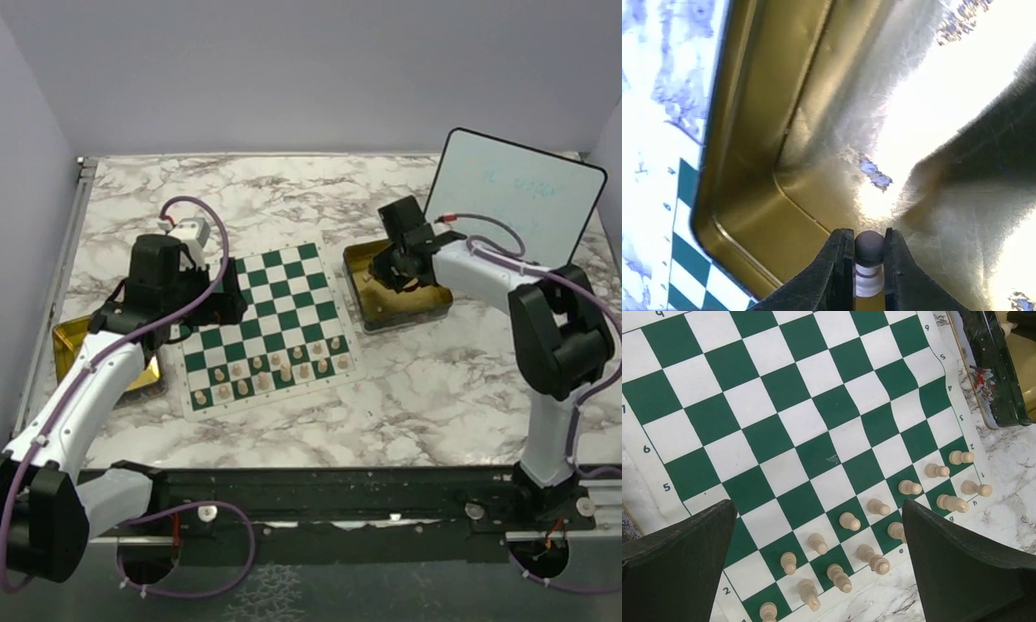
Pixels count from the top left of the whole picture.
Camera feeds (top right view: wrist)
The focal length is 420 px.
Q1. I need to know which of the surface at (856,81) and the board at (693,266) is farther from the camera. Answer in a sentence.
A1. Of the surface at (856,81) and the board at (693,266), the more distant from the viewpoint is the board at (693,266).

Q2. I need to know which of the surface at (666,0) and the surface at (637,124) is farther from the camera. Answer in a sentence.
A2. Of the surface at (666,0) and the surface at (637,124), the more distant from the viewpoint is the surface at (637,124).

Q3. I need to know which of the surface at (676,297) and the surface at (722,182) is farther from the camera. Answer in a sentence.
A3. Of the surface at (676,297) and the surface at (722,182), the more distant from the viewpoint is the surface at (676,297).

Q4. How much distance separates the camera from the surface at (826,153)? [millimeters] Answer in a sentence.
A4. The surface at (826,153) appears at a camera distance of 181 mm.

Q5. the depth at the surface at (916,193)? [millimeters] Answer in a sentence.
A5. Along the camera's viewing axis, the surface at (916,193) is 161 mm out.

